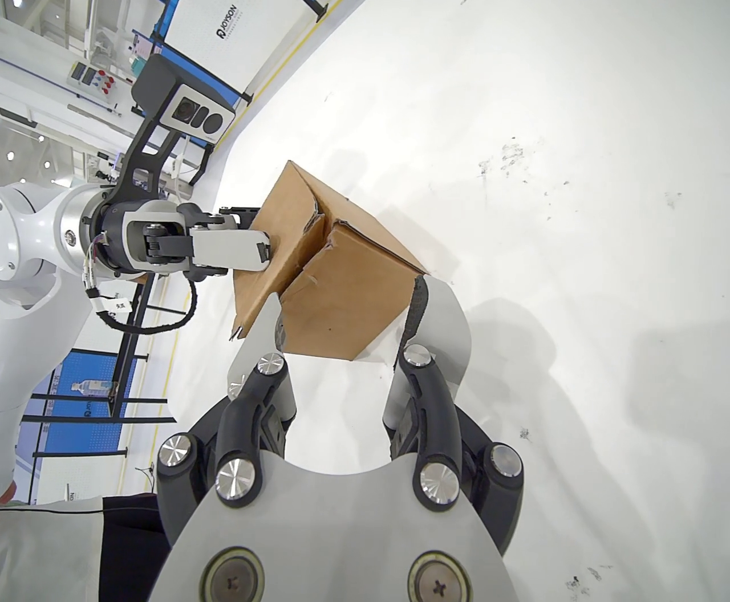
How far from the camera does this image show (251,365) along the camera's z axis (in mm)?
91

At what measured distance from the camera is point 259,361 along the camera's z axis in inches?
3.53

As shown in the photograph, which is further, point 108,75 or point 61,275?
point 108,75

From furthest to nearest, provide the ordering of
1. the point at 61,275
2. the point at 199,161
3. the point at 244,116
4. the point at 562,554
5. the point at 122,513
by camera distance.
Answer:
the point at 199,161 → the point at 244,116 → the point at 122,513 → the point at 61,275 → the point at 562,554

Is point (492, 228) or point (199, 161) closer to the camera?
point (492, 228)

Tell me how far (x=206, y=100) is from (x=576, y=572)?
317mm

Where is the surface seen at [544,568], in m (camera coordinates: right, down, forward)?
(0.076, 0.103, 0.090)

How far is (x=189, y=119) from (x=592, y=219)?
0.822ft

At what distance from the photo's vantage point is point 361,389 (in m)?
0.18

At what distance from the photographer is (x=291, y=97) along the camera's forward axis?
420mm

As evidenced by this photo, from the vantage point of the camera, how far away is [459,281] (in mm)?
148

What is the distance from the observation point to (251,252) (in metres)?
0.14

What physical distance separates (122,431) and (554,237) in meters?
4.33

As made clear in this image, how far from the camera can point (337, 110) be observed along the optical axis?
11.84 inches

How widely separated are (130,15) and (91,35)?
1.861 feet

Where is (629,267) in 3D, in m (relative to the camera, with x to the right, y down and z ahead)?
(0.111, -0.011, 0.095)

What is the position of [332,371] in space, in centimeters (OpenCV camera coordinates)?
(-1.0, 5.8, 20.5)

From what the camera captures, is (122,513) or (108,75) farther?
(108,75)

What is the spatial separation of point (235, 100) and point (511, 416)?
372.7cm

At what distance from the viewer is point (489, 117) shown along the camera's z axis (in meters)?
0.16

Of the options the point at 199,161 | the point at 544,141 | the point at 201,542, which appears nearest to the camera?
the point at 201,542

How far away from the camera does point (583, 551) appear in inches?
3.30

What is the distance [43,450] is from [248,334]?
162.38 inches
